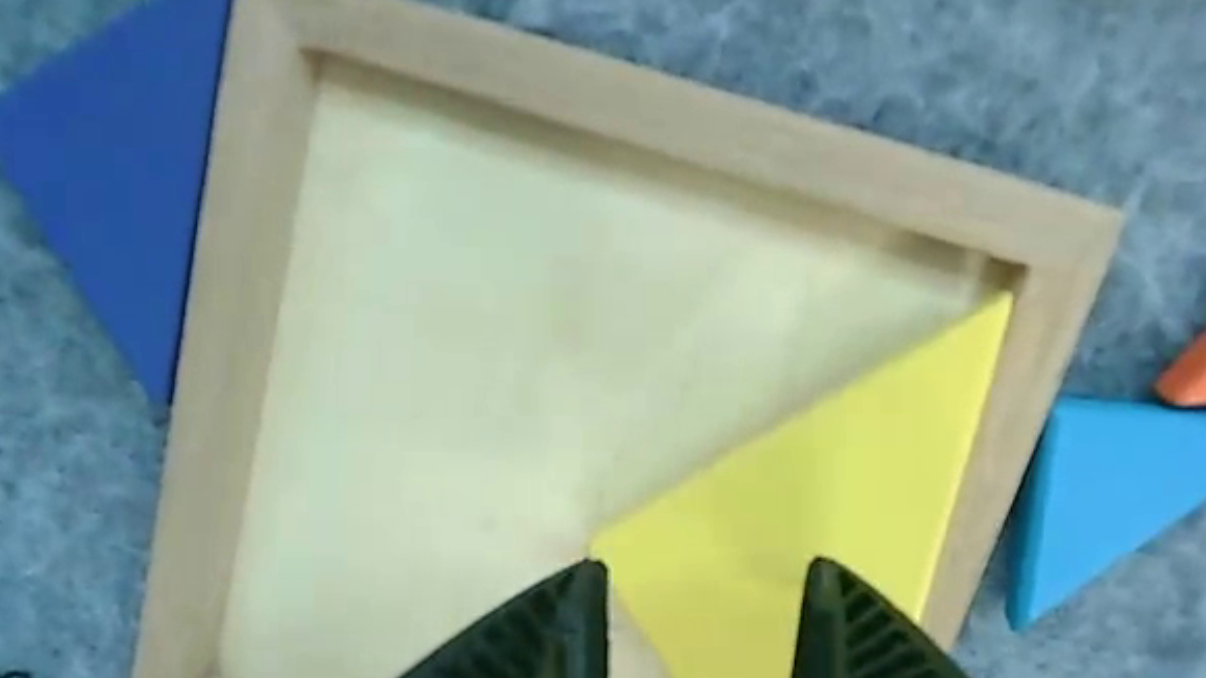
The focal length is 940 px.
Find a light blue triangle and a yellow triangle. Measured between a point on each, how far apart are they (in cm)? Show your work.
Light blue triangle: pixel (1119, 471), depth: about 13.0 cm
Yellow triangle: pixel (851, 485), depth: about 13.4 cm
Difference in the image plane: about 3.6 cm
Depth difference = 13.4 - 13.0 = 0.4 cm
Total distance = sqrt(difference in the image plane^2 + depth difference^2) = sqrt(3.6^2 + 0.4^2) = 3.6 cm
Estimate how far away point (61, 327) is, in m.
0.148
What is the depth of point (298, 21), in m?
0.126
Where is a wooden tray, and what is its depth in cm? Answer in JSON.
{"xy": [514, 273], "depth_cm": 14.0}
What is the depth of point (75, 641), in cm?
16.1
